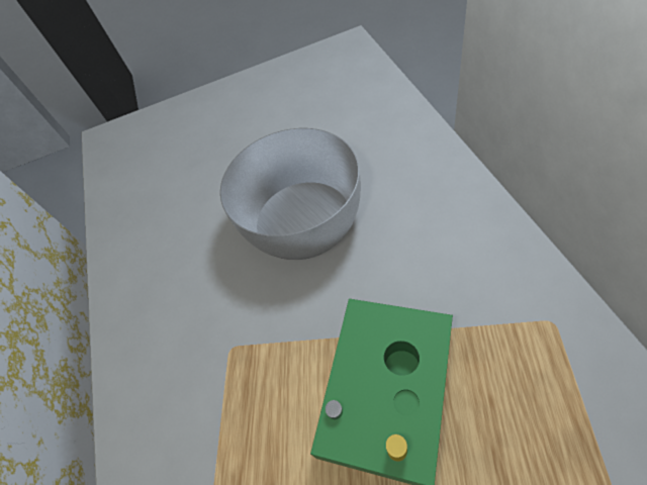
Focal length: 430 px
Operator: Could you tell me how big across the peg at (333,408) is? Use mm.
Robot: 16 mm.
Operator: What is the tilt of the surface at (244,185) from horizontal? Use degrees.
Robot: 79 degrees.
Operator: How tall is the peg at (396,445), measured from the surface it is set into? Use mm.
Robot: 27 mm.
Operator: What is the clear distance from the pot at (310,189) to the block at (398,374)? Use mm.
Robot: 75 mm.
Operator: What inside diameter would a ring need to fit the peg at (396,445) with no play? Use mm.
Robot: 18 mm.
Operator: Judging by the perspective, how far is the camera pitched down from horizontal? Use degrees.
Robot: 55 degrees.
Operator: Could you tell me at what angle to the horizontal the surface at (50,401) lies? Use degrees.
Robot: 90 degrees.
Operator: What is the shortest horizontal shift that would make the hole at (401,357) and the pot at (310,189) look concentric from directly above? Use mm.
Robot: 249 mm.
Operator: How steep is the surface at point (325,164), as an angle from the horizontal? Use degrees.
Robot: 72 degrees.
